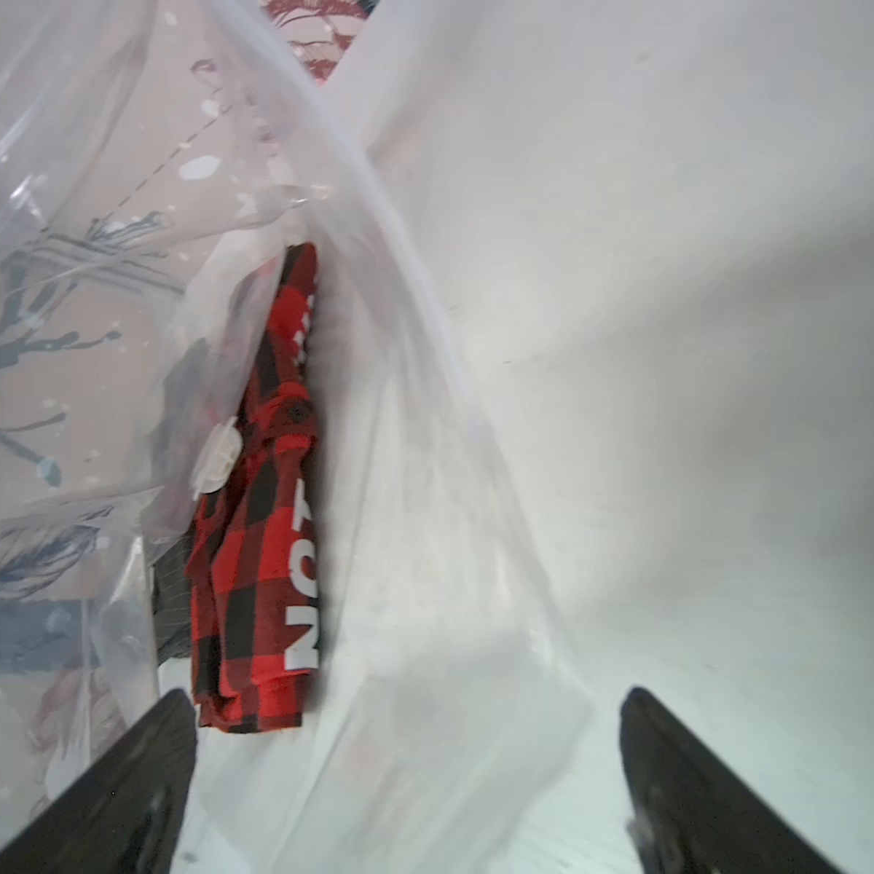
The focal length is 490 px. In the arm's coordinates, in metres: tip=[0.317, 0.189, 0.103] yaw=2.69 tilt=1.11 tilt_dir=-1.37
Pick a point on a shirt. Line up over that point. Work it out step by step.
Shirt: pixel (261, 530)
Where the gripper would land: (637, 678)
Gap right in the picture ≈ -0.206 m
Gap up in the picture ≈ 0.061 m
Picture right, in the arm's axes = (cos(yaw), sin(yaw)) = (cos(2.69), sin(2.69)) = (-0.900, 0.436)
Picture up, in the arm's axes = (-sin(yaw), cos(yaw)) = (-0.436, -0.900)
Move = gap right · picture right + gap up · picture up = -0.206 · (-0.900, 0.436) + 0.061 · (-0.436, -0.900) = (0.159, -0.145) m
Target = tip + move = (0.317, 0.189) + (0.159, -0.145) = (0.476, 0.044) m
Length of the move = √(0.159² + (-0.145)²) = 0.215 m
Lined up before moving (within 0.02 m)? 0.215 ≥ 0.02, so no
